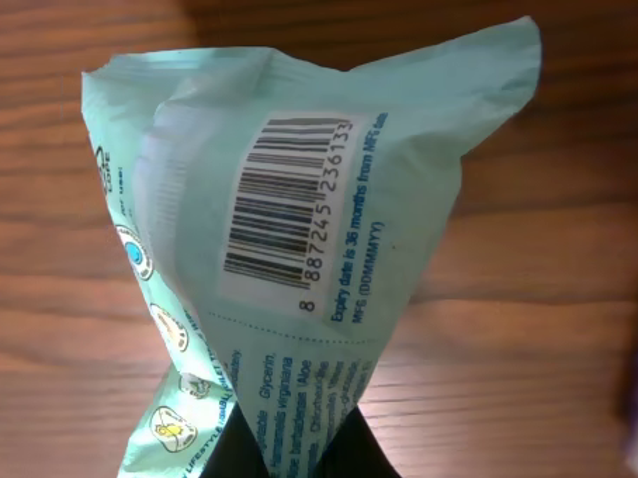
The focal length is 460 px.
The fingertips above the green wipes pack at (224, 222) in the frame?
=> no
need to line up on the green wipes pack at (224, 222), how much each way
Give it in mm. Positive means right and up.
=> (-10, 43)
